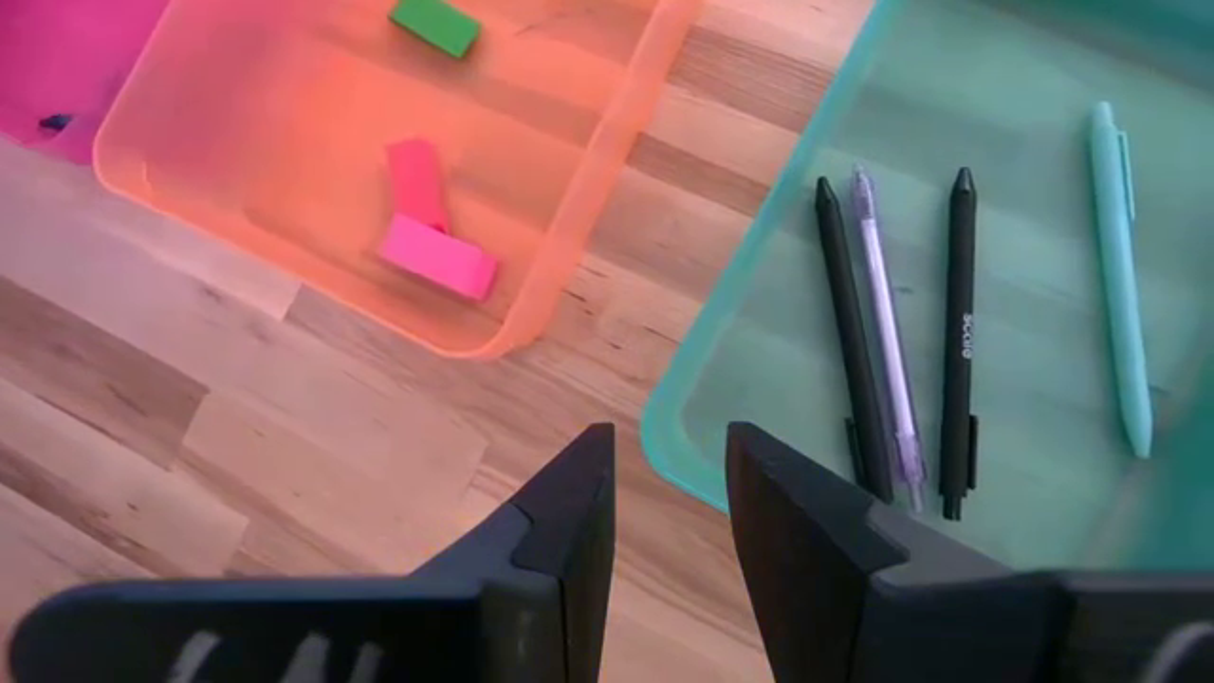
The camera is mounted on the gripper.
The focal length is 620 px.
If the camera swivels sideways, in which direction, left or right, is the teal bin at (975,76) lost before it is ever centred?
left
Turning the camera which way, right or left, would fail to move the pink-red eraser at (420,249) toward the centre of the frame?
right
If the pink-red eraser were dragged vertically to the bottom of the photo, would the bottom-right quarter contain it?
no
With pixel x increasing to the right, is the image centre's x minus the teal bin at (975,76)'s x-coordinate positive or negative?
negative
